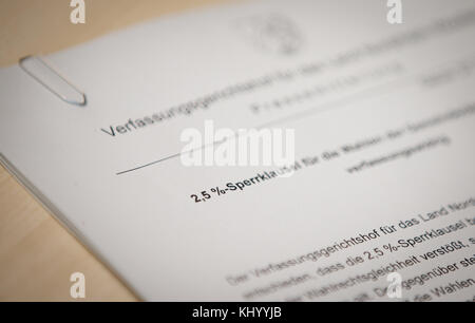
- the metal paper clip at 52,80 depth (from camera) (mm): 193
